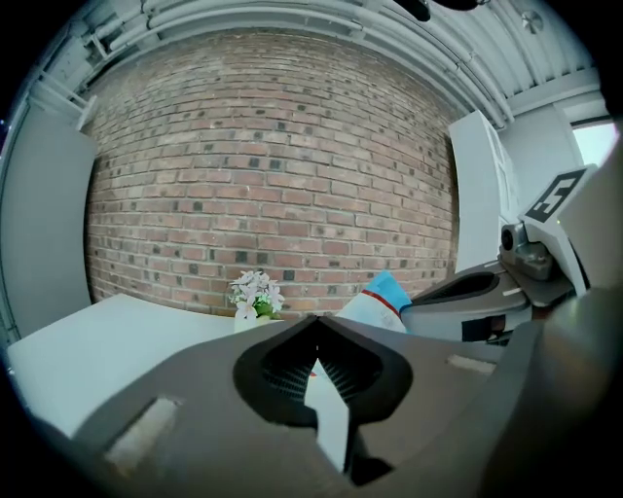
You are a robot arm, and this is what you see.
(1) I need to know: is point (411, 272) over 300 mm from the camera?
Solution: Yes.
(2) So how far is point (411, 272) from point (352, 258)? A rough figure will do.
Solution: 350 mm.
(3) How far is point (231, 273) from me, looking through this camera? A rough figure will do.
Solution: 485 mm.
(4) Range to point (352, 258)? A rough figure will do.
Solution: 576 mm.
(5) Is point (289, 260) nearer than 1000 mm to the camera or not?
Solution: Yes.
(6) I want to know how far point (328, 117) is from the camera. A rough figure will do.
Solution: 506 mm.
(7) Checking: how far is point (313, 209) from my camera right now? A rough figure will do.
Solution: 528 mm.
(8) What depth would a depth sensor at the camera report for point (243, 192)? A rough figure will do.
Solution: 471 mm.
